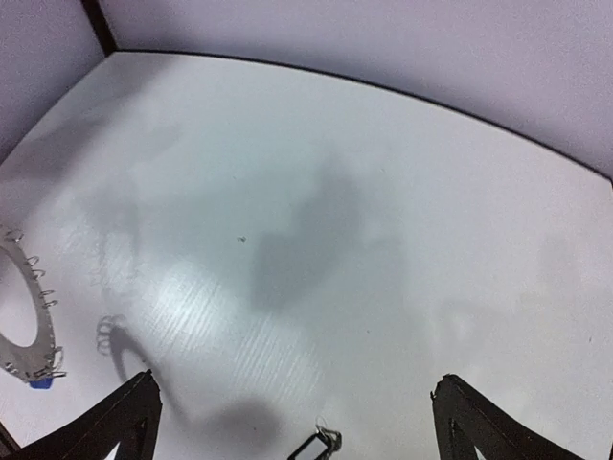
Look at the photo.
Judging by eye, the spot at pixel (x=264, y=346) is 29.7cm from the camera.
Judging by eye, the spot at pixel (x=403, y=403) is 25.9cm from the camera.
Judging by eye, the spot at pixel (x=402, y=124) is 44.0cm from the camera.
Judging by eye, the spot at pixel (x=274, y=253) is 34.7cm from the camera.
Judging by eye, the spot at pixel (x=505, y=164) is 39.3cm from the camera.
Judging by eye, the spot at pixel (x=478, y=79) is 41.4cm from the camera.
